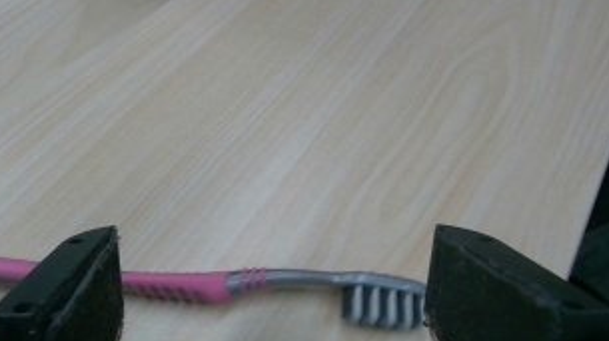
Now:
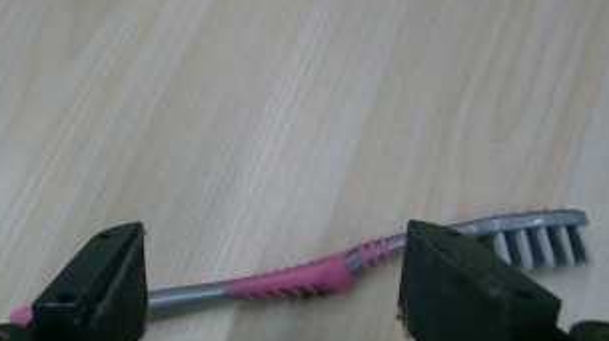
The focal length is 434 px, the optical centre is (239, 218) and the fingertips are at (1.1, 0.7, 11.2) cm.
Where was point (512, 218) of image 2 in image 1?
[372, 276]
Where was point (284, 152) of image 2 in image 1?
[210, 183]
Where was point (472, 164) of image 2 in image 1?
[358, 231]
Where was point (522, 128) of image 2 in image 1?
[404, 214]
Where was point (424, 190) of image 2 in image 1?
[314, 242]
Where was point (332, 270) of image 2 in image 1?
[213, 283]
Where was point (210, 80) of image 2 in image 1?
[169, 113]
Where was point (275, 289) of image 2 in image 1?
[159, 286]
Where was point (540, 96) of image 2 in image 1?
[424, 194]
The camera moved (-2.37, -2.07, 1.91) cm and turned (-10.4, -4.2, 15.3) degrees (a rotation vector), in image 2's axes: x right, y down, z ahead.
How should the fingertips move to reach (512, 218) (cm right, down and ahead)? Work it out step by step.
Match in image 1: (372, 276)
Lens distortion: small
With the camera's turn undone = (372, 276) rotated by (10.4, 4.2, -15.3) degrees = (408, 156)
Parallax in x = 408 - 512 = -104 px
Pixels from centre = 408 - 239 = 169 px
Depth = (focal length * move right - pixels from centre * move ahead) / parallax = (434 * (-2.37) - 169 * 1.91) / (-104) = (-1028.58 - 322.79) / (-104) = -1351.37 / (-104) = 13.0 cm
Right of the camera = (x - centre x) * depth / focal length = (512 - 239) * 13.0 / 434 = 8.2 cm
Down from the camera = (y - centre y) * depth / focal length = (218 - 218) * 13.0 / 434 = 0.0 cm
From the fingertips = (right, down, depth) - fingertips = (8.2, 0.0, 13.0) - (1.1, 0.7, 11.2) = (7.1, -0.7, 1.8) cm
Between the fingers? no
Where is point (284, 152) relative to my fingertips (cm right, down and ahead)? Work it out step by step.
Match in image 1: (210, 183)
Lens distortion: small
With the camera's turn undone = (210, 183) rotated by (10.4, 4.2, -15.3) degrees = (222, 108)
Parallax in x = 222 - 284 = -62 px
Pixels from centre = 222 - 239 = -17 px
Depth = (focal length * move right - pixels from centre * move ahead) / parallax = (434 * (-2.37) - (-17) * 1.91) / (-62) = (-1028.58 - (-32.47)) / (-62) = -996.11 / (-62) = 16.1 cm
Right of the camera = (x - centre x) * depth / focal length = (284 - 239) * 16.1 / 434 = 1.7 cm
Down from the camera = (y - centre y) * depth / focal length = (152 - 218) * 16.1 / 434 = -2.4 cm
From the fingertips = (right, down, depth) - fingertips = (1.7, -2.4, 16.1) - (1.1, 0.7, 11.2) = (0.6, -3.1, 4.9) cm
Between the fingers? no
